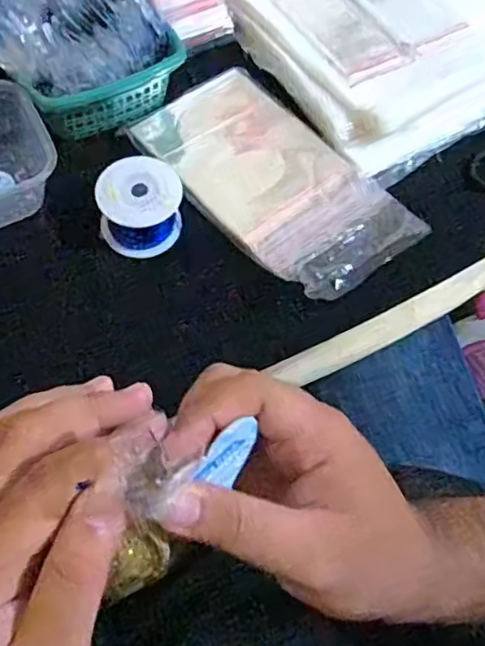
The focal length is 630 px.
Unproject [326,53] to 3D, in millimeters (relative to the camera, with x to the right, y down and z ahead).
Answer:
(81, -261, 585)

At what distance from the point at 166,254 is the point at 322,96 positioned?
20.9 centimetres

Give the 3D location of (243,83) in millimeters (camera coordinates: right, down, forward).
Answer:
(1, -239, 605)

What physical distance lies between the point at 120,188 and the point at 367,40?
0.980 feet

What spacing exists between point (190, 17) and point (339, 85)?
176 mm

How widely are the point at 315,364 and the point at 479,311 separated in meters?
0.480

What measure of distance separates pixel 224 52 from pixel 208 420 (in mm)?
499

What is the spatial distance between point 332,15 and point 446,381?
0.370 meters

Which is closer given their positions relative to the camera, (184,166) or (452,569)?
(452,569)

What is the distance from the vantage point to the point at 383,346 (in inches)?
22.18

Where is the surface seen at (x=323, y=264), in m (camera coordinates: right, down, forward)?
(0.066, -0.050, 0.518)

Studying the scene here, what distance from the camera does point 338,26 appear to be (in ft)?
1.966

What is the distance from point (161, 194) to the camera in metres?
0.485

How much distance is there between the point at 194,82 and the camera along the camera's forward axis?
63.4cm

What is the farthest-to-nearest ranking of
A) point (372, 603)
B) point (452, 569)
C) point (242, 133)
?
point (242, 133), point (452, 569), point (372, 603)

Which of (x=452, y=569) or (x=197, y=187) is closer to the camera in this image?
(x=452, y=569)

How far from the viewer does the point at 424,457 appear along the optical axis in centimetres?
54.5

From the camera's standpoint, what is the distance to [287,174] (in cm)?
61.7

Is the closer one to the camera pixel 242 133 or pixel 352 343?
pixel 352 343

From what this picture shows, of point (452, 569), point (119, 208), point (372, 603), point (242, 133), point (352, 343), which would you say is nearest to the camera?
point (372, 603)

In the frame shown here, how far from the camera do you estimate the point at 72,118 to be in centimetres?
53.0

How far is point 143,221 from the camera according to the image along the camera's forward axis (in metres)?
0.479

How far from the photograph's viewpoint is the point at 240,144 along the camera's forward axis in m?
0.621
